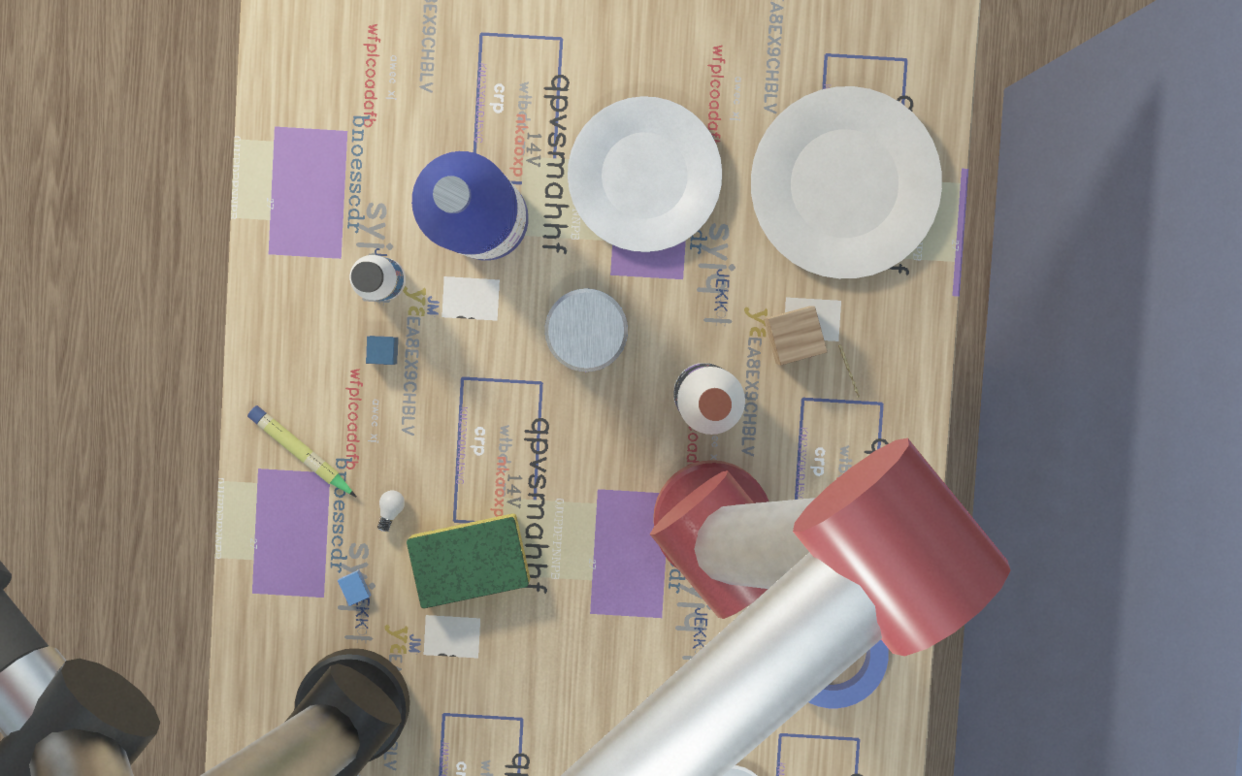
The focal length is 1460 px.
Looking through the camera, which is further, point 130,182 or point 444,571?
point 130,182

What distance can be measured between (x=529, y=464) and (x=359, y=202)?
1.065 feet

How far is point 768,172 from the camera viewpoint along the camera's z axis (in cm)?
150.7

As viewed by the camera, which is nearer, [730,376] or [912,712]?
[730,376]

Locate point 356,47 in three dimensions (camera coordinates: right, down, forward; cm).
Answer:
(-27.3, -35.2, 151.3)

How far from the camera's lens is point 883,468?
900 mm

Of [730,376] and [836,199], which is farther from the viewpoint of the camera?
[836,199]

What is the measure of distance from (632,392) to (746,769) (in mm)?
410

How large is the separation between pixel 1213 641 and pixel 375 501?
2.832ft

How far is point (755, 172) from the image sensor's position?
1.504m

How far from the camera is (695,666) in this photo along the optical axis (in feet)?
3.123

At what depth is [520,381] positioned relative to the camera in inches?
60.26

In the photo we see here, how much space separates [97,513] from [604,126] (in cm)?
138.2

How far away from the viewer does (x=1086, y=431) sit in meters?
1.897

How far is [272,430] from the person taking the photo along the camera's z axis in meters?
1.518

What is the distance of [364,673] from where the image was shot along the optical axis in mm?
1511

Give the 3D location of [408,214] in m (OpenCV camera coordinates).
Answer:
(-0.220, -0.180, 1.522)
